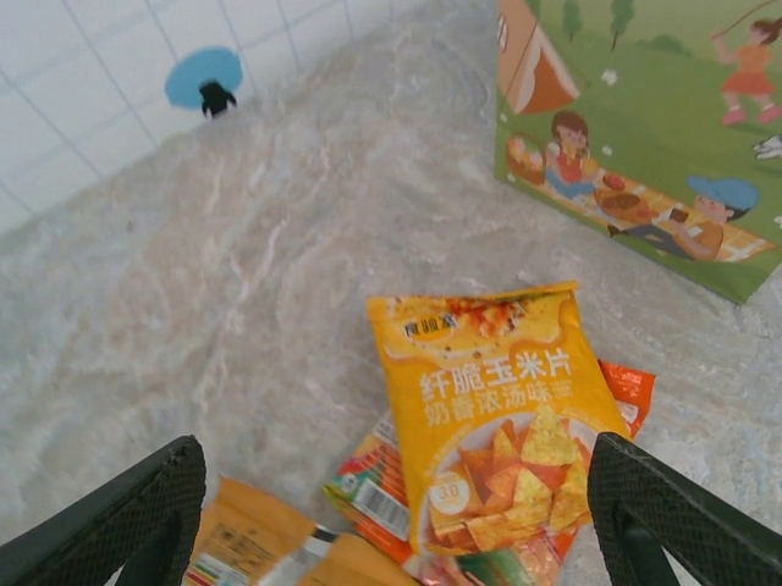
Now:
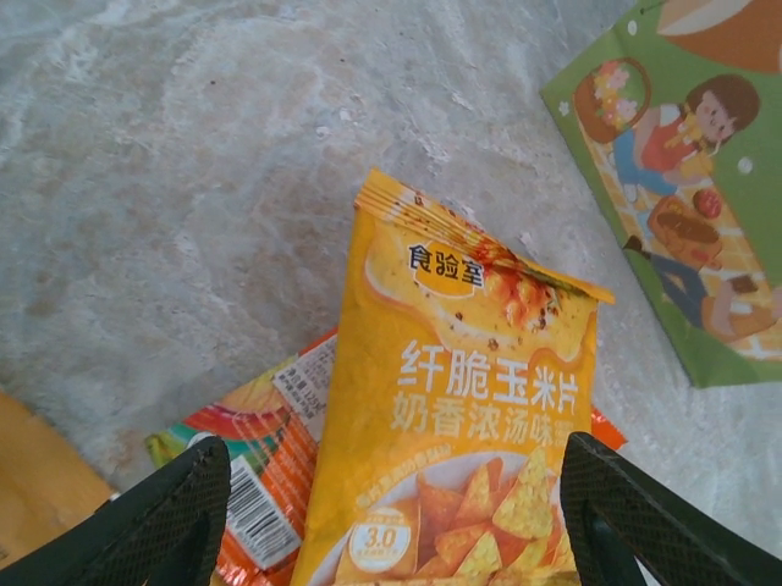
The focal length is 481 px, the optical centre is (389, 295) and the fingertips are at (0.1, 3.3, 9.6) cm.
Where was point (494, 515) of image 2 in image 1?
[521, 456]
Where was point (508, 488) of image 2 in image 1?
[524, 436]
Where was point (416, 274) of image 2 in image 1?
[412, 339]
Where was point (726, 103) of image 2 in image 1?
[569, 126]
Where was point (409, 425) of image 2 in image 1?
[439, 421]
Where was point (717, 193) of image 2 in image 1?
[611, 173]
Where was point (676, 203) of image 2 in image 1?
[601, 192]
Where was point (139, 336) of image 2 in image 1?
[306, 441]
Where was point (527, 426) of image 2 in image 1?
[524, 393]
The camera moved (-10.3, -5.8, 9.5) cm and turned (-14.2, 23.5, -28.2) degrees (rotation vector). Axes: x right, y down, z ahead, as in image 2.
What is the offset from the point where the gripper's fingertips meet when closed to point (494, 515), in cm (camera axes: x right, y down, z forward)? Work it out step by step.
In image 1: (521, 456)
Lens distortion: small
Without the rotation = (521, 456) rotated by (14.2, -23.5, 28.2) degrees = (267, 328)
Shift in x = 267 - 494 = -227 px
Pixels from centre = 267 - 389 = -122 px
Depth = (focal length * move right - pixels from centre * move ahead) / shift = (481 * (-10.3) - (-122) * 9.5) / (-227) = (-4954.3 - (-1159)) / (-227) = -3795.3 / (-227) = 16.7 cm
Right of the camera = (x - centre x) * depth / focal length = (494 - 389) * 16.7 / 481 = 3.6 cm
Down from the camera = (y - centre y) * depth / focal length = (515 - 295) * 16.7 / 481 = 7.6 cm
Offset = (right, down, depth) - fingertips = (3.6, 7.6, 16.7) - (0.1, 3.3, 9.6) = (3.5, 4.3, 7.1) cm
Between the fingers? no
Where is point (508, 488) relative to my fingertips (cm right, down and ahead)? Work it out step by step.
In image 1: (524, 436)
Lens distortion: small
Without the rotation = (524, 436) rotated by (14.2, -23.5, 28.2) degrees = (278, 313)
Shift in x = 278 - 508 = -230 px
Pixels from centre = 278 - 389 = -111 px
Depth = (focal length * move right - pixels from centre * move ahead) / shift = (481 * (-10.3) - (-111) * 9.5) / (-230) = (-4954.3 - (-1054.5)) / (-230) = -3899.8 / (-230) = 17.0 cm
Right of the camera = (x - centre x) * depth / focal length = (508 - 389) * 17.0 / 481 = 4.2 cm
Down from the camera = (y - centre y) * depth / focal length = (488 - 295) * 17.0 / 481 = 6.8 cm
Offset = (right, down, depth) - fingertips = (4.2, 6.8, 17.0) - (0.1, 3.3, 9.6) = (4.1, 3.5, 7.4) cm
Between the fingers? no
